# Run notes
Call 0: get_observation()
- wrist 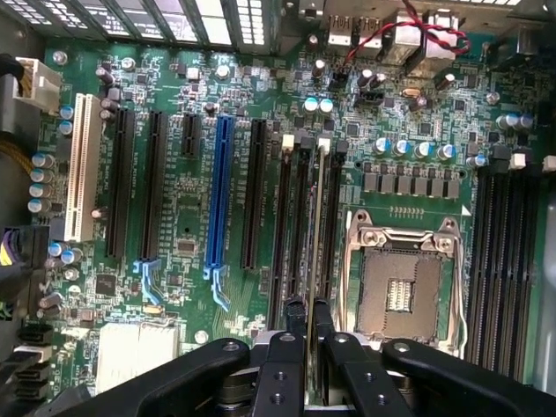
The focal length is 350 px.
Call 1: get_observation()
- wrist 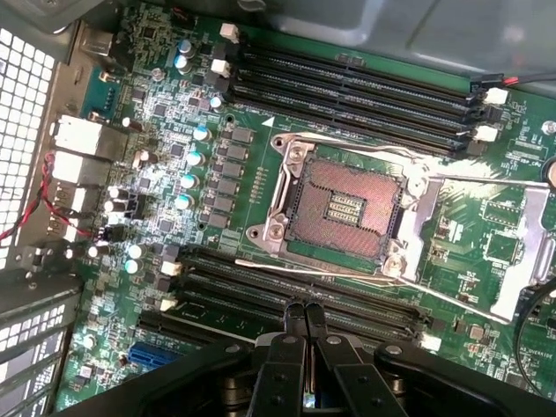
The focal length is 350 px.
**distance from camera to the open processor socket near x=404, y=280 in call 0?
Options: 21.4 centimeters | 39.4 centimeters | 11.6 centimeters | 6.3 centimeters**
21.4 centimeters

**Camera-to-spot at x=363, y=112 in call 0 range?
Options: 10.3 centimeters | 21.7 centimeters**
21.7 centimeters

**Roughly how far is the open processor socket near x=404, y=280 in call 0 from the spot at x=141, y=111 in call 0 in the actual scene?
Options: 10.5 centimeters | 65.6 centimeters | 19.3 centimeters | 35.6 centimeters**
19.3 centimeters

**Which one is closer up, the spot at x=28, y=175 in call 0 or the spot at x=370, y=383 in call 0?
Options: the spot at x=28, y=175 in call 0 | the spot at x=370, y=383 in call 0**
the spot at x=370, y=383 in call 0

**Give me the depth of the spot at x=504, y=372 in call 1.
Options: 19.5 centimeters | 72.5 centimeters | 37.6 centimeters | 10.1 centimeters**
19.5 centimeters

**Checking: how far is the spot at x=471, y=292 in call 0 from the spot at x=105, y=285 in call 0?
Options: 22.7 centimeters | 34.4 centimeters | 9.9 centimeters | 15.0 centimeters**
22.7 centimeters

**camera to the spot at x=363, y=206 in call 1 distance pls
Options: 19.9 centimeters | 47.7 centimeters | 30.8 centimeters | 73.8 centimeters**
19.9 centimeters

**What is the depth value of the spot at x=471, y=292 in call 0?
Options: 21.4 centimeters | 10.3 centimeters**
21.4 centimeters

